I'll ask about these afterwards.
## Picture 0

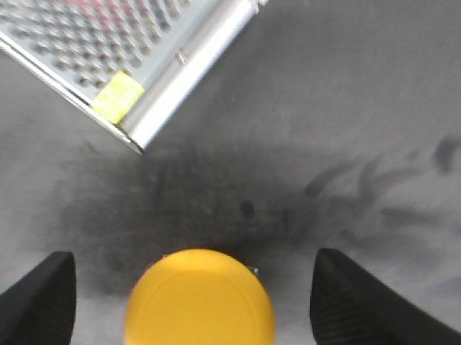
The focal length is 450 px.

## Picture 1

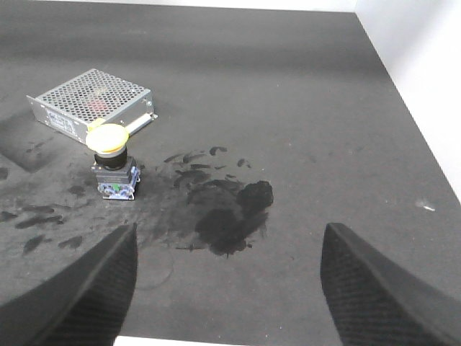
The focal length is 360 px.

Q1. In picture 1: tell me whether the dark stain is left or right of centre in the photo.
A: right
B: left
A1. B

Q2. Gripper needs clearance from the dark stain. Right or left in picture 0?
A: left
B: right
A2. A

